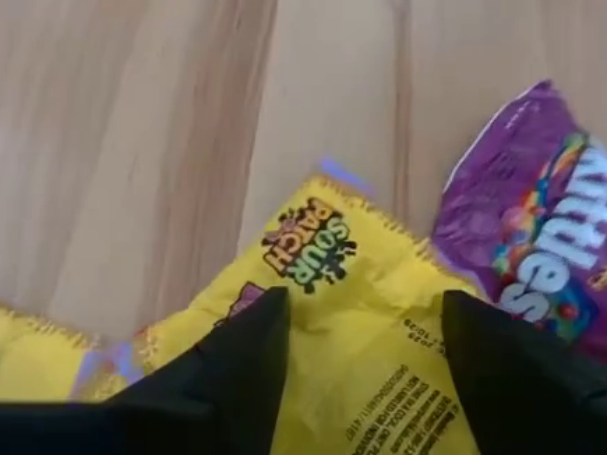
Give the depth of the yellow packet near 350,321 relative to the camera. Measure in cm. Approximately 10.1 cm.
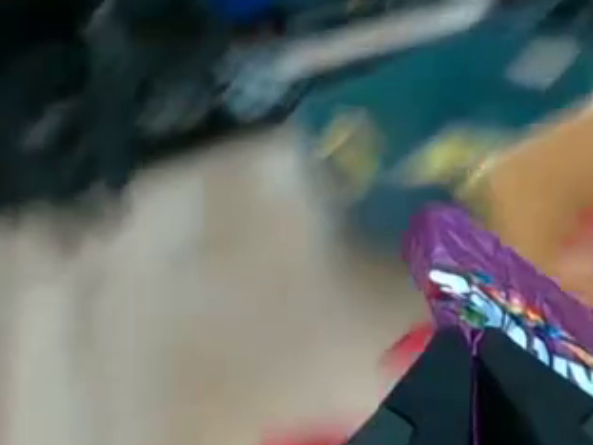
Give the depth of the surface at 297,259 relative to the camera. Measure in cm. Approximately 39.7 cm.
